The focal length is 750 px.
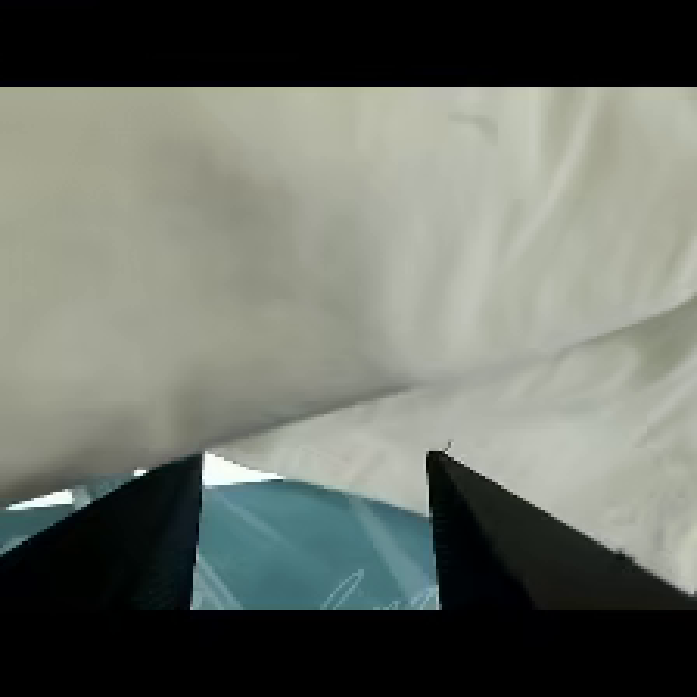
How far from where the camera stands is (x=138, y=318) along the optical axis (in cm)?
15.1

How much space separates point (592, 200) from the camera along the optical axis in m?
0.242

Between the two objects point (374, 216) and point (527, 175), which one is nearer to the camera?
point (374, 216)

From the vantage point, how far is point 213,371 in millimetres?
171

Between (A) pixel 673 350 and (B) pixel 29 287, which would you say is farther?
(A) pixel 673 350

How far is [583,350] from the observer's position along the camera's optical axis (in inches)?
11.38

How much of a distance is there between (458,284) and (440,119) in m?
0.053

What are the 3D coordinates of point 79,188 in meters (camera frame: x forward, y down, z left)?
(0.131, -0.030, 0.043)

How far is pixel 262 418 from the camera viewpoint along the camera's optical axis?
0.623 feet

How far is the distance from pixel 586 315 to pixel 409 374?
0.090 m

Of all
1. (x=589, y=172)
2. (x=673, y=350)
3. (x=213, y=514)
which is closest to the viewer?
(x=213, y=514)

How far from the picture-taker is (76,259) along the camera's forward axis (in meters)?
0.137

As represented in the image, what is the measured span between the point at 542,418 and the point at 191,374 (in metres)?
0.174

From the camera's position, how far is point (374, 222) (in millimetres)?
182

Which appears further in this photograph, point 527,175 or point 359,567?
point 359,567

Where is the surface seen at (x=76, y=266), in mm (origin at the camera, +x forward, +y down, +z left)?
(137, -17, 46)

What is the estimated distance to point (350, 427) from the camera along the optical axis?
0.218m

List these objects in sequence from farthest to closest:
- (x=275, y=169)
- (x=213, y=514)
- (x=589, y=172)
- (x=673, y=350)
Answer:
(x=673, y=350), (x=589, y=172), (x=213, y=514), (x=275, y=169)

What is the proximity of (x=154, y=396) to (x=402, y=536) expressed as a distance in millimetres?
131

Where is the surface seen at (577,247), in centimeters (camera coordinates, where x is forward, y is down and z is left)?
(25.0, -3.8, -8.5)

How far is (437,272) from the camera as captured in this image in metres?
0.207

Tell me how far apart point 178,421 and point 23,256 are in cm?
5.6

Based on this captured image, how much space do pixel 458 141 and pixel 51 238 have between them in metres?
0.105
